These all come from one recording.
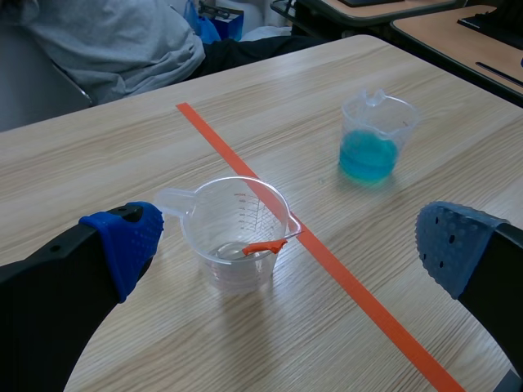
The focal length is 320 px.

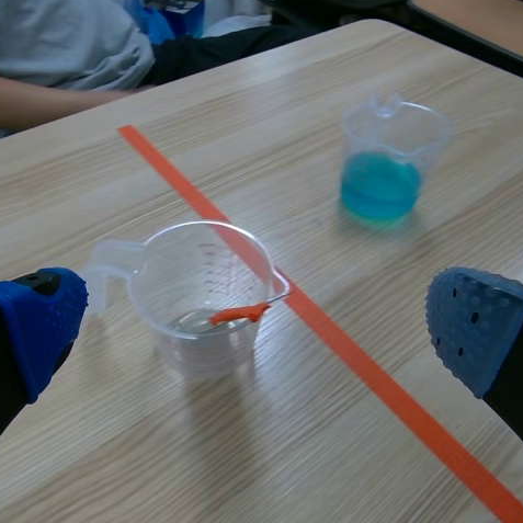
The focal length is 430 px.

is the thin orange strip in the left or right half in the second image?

right

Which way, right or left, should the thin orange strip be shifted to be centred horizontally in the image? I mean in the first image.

left

